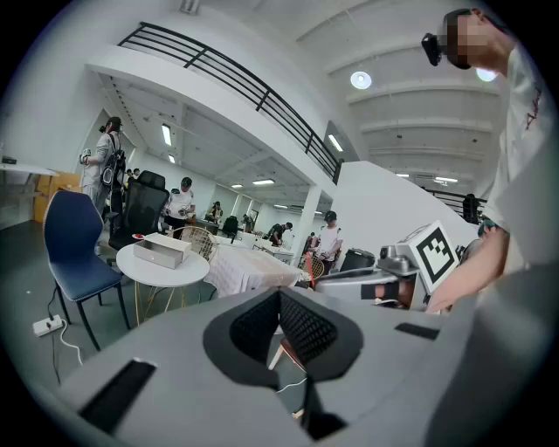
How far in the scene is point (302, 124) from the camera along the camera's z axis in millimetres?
2794

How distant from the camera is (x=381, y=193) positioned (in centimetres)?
294.8

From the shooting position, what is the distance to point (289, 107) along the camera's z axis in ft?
7.804

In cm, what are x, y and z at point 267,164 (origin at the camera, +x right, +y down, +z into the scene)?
(-32.4, -164.3, 351.0)

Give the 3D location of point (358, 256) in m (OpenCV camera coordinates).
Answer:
(1.525, 0.641, 2.281)

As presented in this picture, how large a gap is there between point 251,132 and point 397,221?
145.18 inches

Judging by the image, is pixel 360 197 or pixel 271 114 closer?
pixel 271 114

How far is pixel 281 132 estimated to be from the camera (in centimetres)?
224.9

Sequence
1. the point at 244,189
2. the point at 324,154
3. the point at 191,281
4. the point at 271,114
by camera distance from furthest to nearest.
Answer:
the point at 244,189 > the point at 324,154 > the point at 271,114 > the point at 191,281

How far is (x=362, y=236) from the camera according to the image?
2.998 meters

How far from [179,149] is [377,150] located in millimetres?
8316

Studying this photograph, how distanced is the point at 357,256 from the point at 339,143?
499.7 cm

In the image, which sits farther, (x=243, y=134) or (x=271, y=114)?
(x=271, y=114)

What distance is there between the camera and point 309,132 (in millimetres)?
2977

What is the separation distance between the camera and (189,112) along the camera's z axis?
1.817m

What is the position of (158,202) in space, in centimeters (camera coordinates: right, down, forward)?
(-140.9, -23.5, 121.7)

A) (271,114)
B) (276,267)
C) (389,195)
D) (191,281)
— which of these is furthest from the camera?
(389,195)

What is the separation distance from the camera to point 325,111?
10.643ft

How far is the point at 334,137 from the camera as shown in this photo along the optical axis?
15.223 ft

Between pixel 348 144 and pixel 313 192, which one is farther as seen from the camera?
pixel 348 144

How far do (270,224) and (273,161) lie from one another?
3349 mm

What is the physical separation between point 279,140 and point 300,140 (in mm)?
732

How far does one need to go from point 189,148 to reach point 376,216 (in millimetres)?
5835
